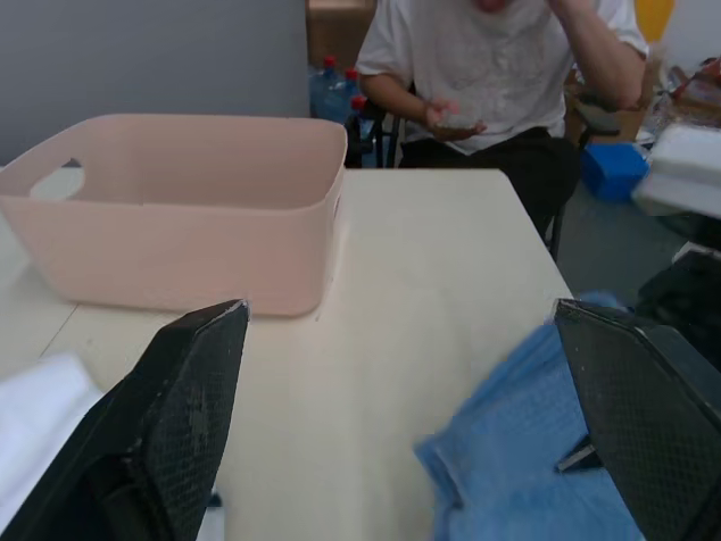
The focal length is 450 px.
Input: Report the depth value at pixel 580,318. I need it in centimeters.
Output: ~8.9 cm.
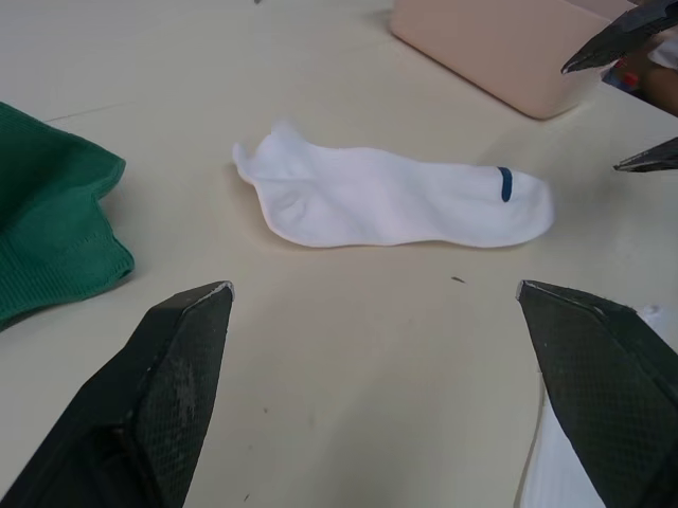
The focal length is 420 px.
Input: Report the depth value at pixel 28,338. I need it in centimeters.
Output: ~14.9 cm.
